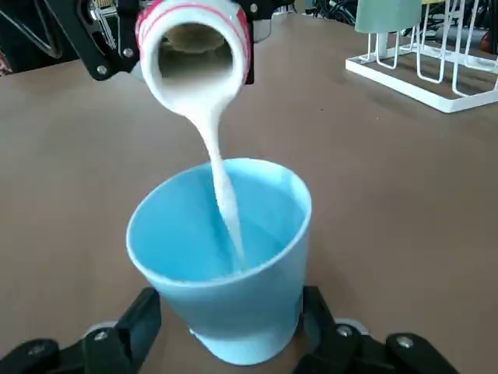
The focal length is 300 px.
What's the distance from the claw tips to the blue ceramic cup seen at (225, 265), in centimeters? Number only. 2.5
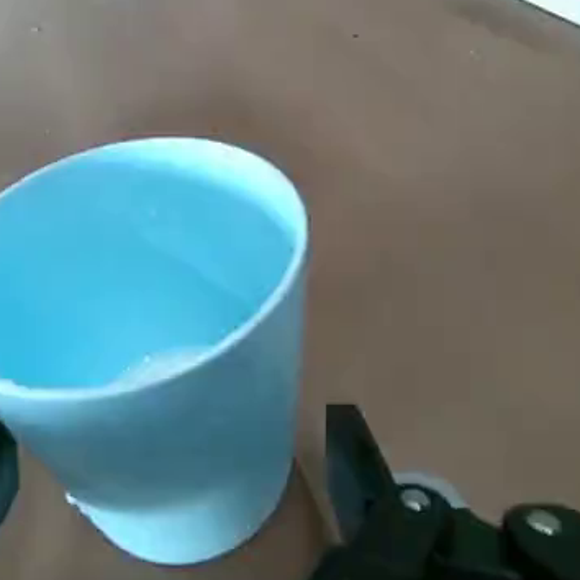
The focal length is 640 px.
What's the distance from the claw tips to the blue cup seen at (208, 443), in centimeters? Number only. 4.0
